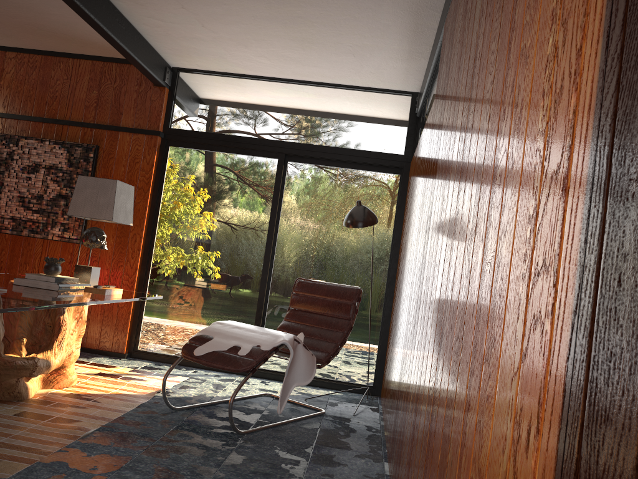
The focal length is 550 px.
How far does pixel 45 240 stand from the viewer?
4834 mm

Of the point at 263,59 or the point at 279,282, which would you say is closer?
the point at 263,59

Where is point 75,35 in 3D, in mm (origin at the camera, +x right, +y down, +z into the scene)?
(-1984, -1655, 4494)

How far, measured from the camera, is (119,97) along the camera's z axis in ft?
16.0

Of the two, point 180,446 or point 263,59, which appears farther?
point 263,59

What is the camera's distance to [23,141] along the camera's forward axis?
485cm

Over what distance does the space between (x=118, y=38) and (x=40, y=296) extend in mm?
2054

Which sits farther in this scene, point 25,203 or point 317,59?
point 25,203

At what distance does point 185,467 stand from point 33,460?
625 mm

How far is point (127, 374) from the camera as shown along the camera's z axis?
4111 mm

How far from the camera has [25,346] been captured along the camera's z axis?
3255mm

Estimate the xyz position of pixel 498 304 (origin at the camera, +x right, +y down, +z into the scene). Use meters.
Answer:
(0.32, 0.11, 0.97)

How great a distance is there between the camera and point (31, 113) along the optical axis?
4.93 metres

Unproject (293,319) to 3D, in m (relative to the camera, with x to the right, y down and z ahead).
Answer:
(-0.19, 0.60, 4.15)

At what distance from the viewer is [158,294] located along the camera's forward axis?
480cm

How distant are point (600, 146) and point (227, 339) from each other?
9.61 feet

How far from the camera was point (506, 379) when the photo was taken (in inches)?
33.8

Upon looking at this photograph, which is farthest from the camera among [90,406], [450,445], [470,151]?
[90,406]

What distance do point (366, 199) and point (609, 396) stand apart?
426cm

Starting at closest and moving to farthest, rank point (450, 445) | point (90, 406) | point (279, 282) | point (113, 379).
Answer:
point (450, 445) → point (90, 406) → point (113, 379) → point (279, 282)

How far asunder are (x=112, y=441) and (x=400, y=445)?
139 centimetres

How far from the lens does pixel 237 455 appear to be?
2718 millimetres

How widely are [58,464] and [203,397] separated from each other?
148cm
